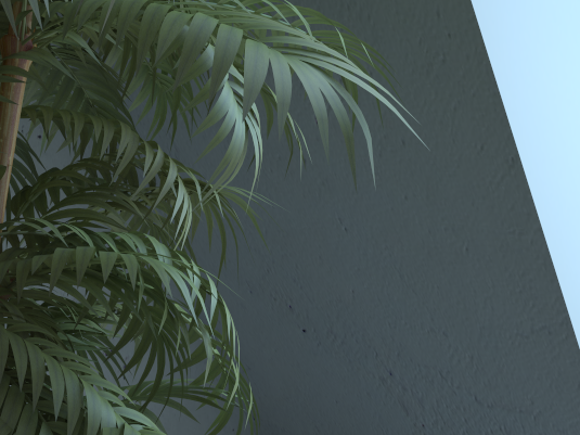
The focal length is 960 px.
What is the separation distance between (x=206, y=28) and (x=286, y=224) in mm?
1453

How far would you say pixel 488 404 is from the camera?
2053 mm

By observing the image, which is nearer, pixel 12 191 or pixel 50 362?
pixel 50 362

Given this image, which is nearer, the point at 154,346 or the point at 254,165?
the point at 154,346

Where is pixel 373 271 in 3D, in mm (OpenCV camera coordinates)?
(172, 113, 2035)

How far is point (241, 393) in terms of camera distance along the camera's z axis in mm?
1118

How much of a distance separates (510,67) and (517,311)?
0.49 metres

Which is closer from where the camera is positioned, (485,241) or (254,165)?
(485,241)

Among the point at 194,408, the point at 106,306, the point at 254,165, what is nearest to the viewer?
the point at 106,306

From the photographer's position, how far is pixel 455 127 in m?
1.68

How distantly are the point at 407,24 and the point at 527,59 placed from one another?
21 centimetres

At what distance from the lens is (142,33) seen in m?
0.70

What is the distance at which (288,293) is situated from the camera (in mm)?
2272

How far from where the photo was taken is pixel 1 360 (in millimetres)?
812

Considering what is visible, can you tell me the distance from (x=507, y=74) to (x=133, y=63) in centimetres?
71

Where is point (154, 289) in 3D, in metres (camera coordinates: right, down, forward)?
(-0.14, 0.08, 1.01)

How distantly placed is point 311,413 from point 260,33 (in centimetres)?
152

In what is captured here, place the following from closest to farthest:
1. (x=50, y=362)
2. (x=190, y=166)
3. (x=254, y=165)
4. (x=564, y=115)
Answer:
1. (x=50, y=362)
2. (x=564, y=115)
3. (x=254, y=165)
4. (x=190, y=166)

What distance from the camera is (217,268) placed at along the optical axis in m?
2.41

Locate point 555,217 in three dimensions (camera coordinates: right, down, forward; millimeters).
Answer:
(456, 0, 1722)

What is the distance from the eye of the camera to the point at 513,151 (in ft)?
5.36

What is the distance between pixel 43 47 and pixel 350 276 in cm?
116

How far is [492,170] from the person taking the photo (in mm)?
1685
